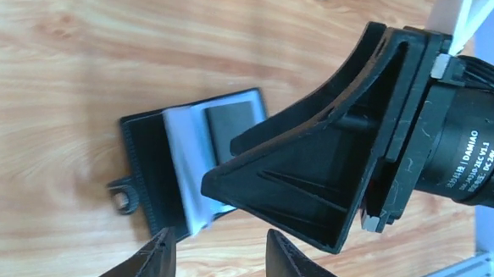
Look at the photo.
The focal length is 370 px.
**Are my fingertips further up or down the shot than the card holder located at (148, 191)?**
down

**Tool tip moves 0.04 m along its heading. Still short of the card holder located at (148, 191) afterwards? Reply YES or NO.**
YES

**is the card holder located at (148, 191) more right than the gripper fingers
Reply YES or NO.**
NO

